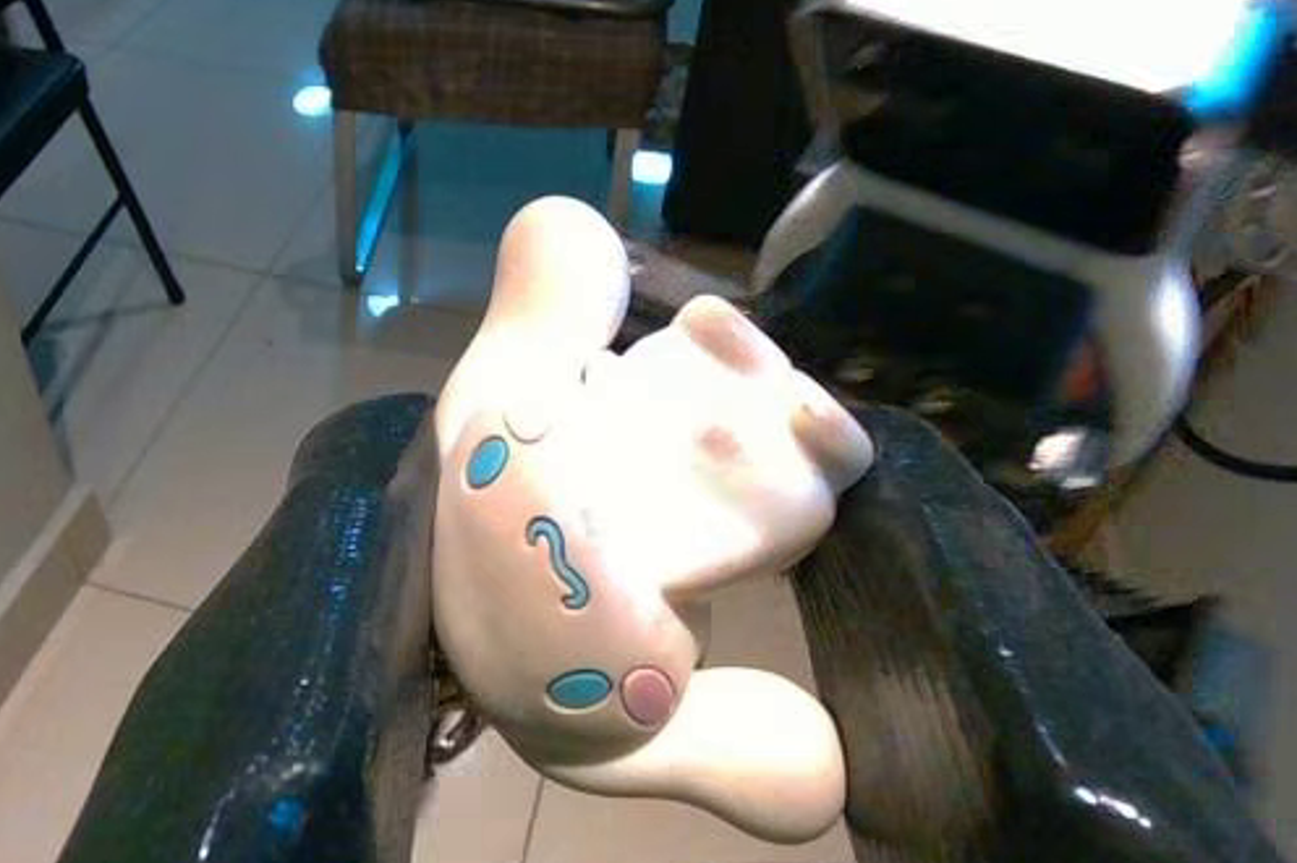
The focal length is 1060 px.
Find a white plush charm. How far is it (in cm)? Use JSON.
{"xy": [613, 487], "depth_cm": 8.3}
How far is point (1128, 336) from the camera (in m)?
0.130
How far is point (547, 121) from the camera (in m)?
1.118
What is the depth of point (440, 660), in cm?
8.5
